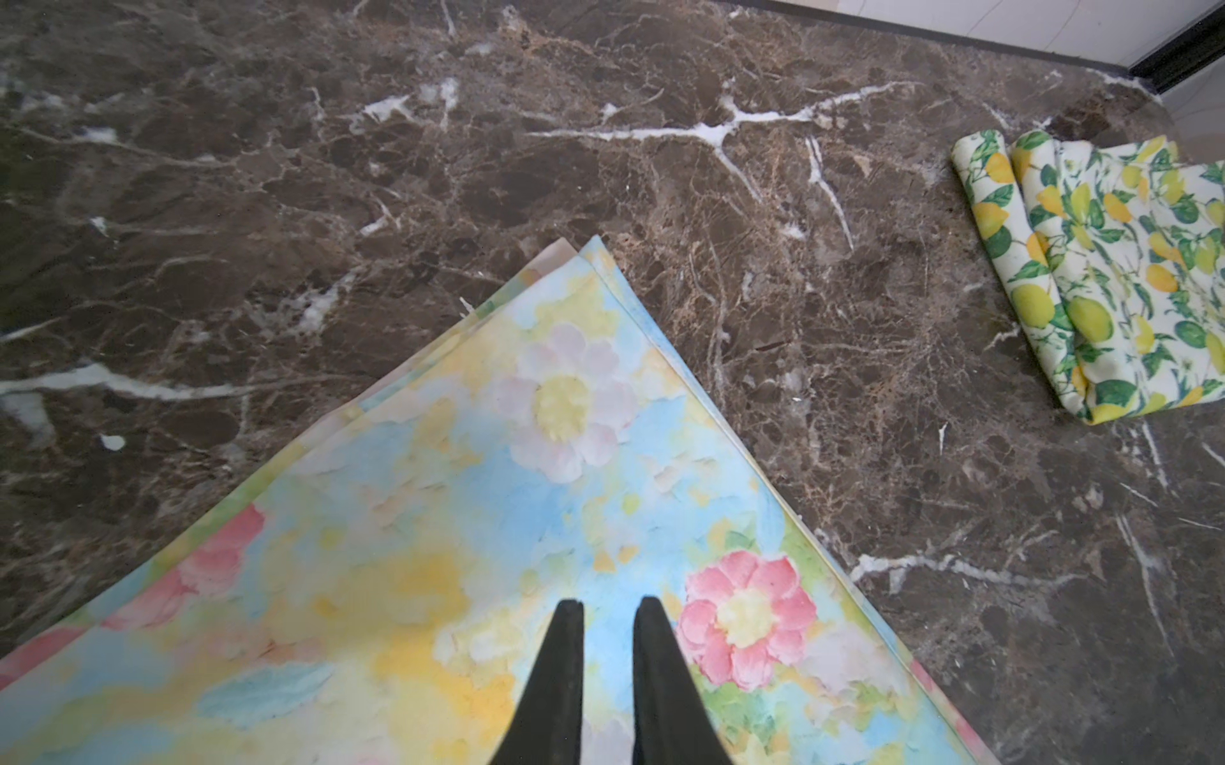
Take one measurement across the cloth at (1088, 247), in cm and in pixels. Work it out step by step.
Real size ≈ 17.1 cm
Edge pixels: (1088, 143), (1088, 422)
Size in pixels = 422 − 143 = 279 px
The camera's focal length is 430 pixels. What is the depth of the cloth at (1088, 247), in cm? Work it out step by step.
Distance = focal length × real size / size in pixels = 430 × 17.1 / 279 = 26.4 cm
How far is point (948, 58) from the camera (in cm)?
31.9
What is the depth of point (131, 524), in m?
0.130
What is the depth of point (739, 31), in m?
0.263
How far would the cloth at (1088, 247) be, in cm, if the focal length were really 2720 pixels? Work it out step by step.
Distance = focal length × real size / size in pixels = 2720 × 17.1 / 279 = 166.7 cm
